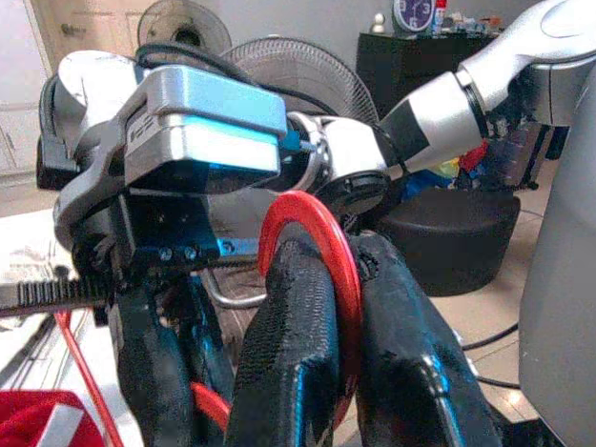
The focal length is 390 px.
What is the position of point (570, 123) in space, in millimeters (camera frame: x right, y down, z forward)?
(202, -74, 280)

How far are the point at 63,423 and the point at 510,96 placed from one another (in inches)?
15.05

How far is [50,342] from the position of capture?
381mm

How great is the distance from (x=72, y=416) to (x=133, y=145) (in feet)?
0.740

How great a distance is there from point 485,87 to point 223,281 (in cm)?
71.3

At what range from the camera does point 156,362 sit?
125 millimetres

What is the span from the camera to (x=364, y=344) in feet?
0.203

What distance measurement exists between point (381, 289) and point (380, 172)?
0.818 feet

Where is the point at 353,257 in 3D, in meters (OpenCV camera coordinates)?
(0.010, 0.006, 0.070)

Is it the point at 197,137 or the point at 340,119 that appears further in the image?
the point at 340,119

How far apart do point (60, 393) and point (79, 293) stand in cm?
17.9

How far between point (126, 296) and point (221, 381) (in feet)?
0.155

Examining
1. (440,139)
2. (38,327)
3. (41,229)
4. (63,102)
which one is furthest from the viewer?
(41,229)

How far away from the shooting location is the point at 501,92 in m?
0.274

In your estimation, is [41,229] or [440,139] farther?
[41,229]

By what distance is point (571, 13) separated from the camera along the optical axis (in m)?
0.252

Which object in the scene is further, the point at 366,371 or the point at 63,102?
the point at 63,102

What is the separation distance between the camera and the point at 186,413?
0.118 metres

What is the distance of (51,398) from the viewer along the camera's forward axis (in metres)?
0.282

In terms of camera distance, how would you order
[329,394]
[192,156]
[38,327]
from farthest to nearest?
[38,327] → [192,156] → [329,394]

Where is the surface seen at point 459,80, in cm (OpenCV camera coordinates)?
(12.2, -10.9, 28.9)

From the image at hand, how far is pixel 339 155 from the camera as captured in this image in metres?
0.296

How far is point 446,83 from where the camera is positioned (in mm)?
293
